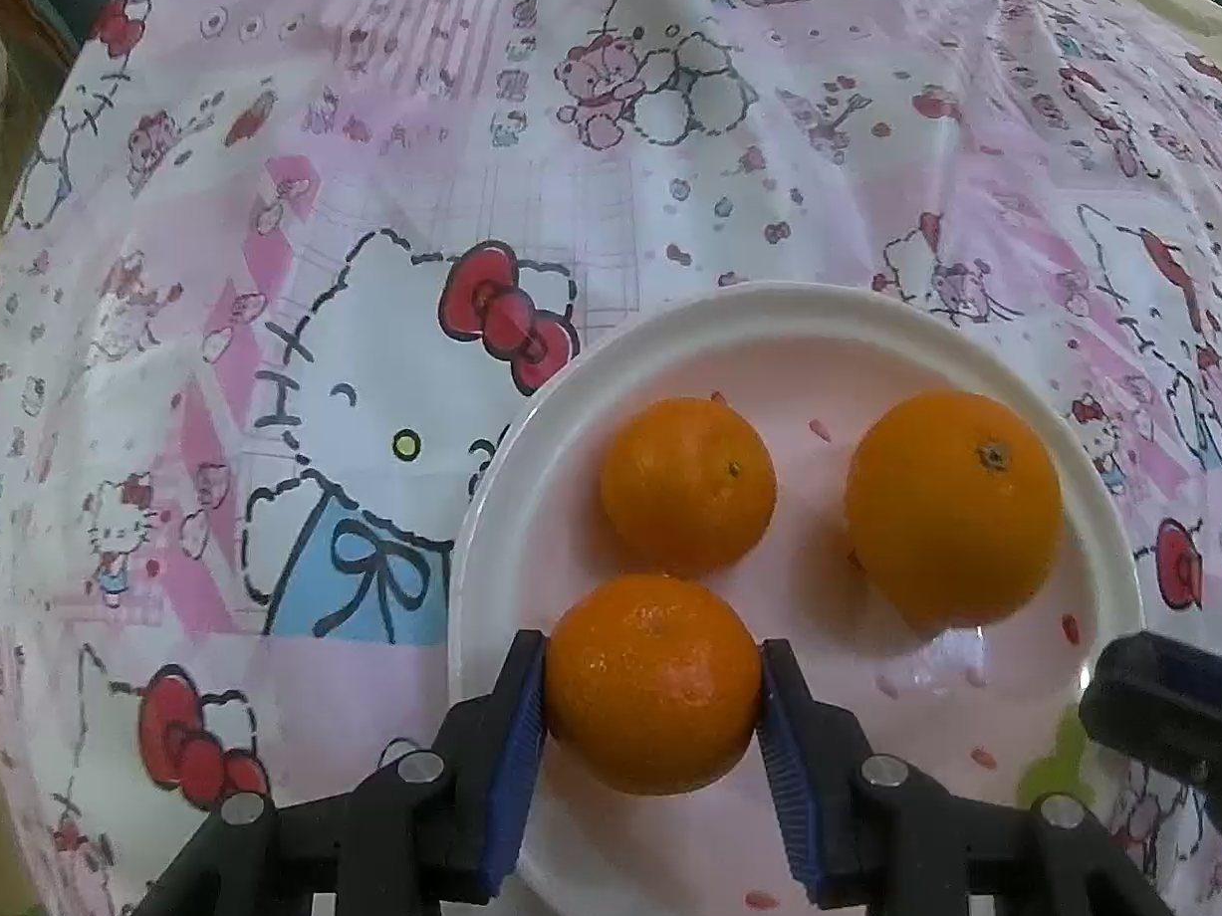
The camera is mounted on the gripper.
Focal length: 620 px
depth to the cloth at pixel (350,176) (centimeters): 18
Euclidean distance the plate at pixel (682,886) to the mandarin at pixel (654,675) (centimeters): 7
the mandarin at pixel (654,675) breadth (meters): 0.04
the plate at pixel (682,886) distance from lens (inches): 5
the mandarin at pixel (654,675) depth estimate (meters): 0.10
